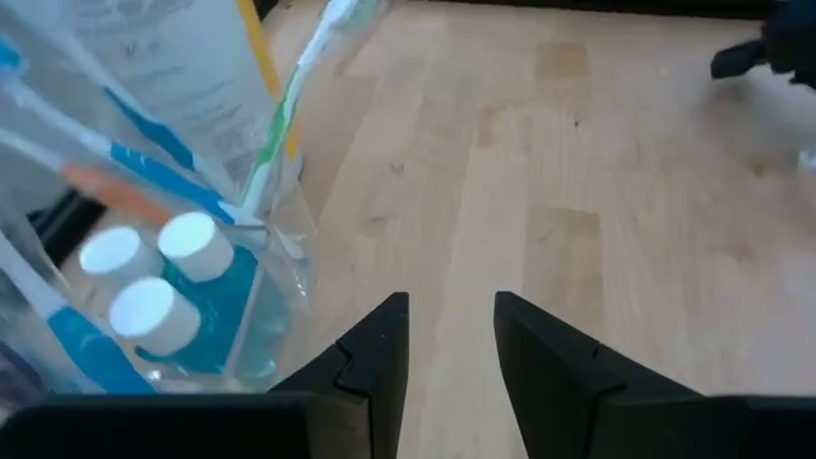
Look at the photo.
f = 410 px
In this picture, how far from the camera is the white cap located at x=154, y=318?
14.1 centimeters.
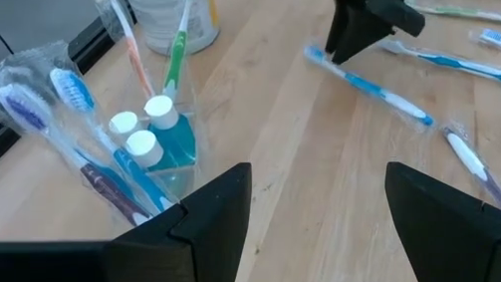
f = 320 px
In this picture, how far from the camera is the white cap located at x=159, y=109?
26.3 centimeters.
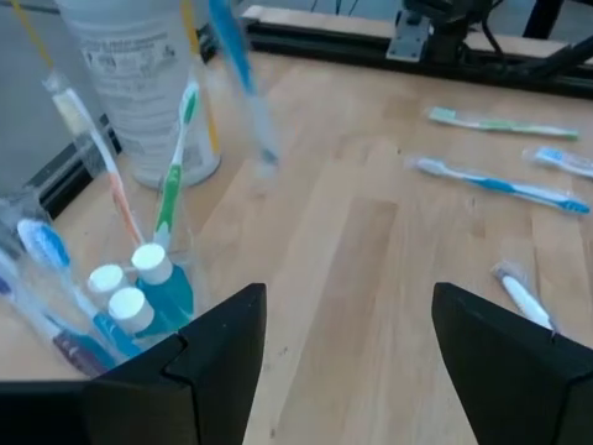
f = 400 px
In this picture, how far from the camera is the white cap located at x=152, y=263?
26.7 centimeters.
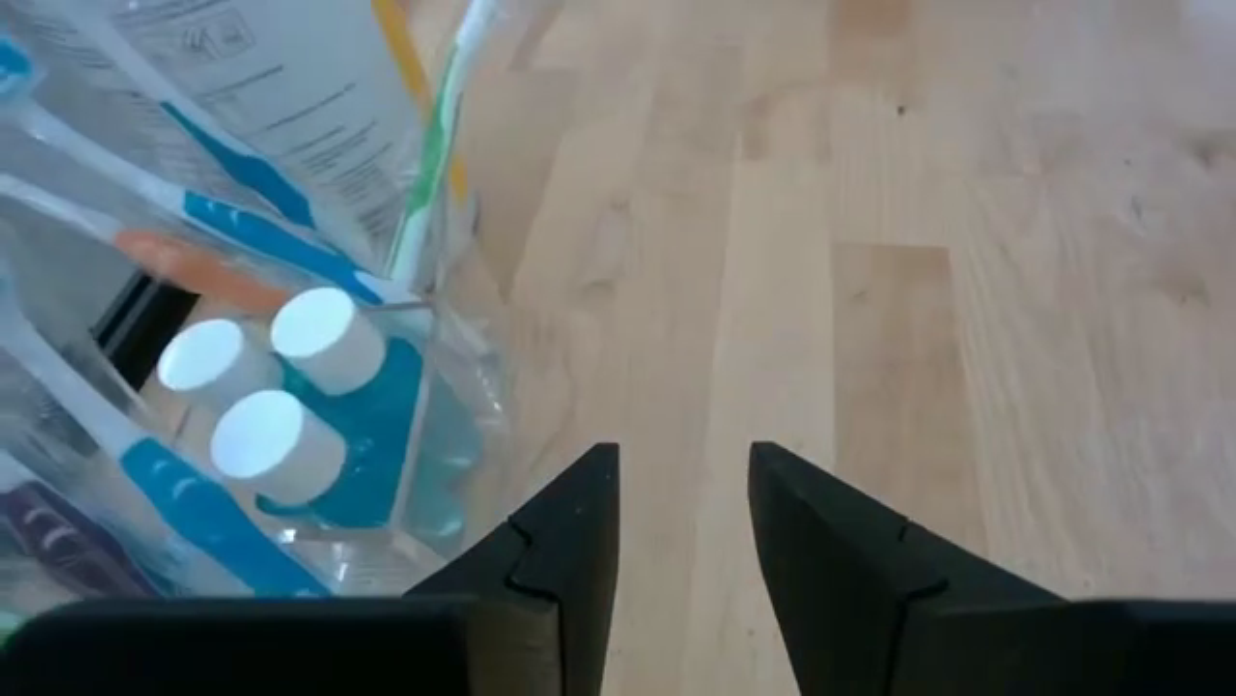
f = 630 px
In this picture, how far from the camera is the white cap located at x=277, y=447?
14.0 centimeters.
